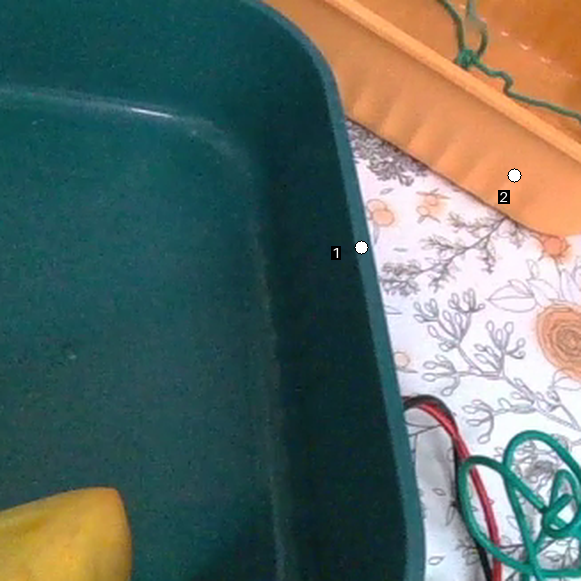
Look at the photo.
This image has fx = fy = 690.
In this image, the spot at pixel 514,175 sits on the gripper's right.
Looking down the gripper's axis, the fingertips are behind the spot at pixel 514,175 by 9.0 in.
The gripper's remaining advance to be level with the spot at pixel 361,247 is 4.8 in.
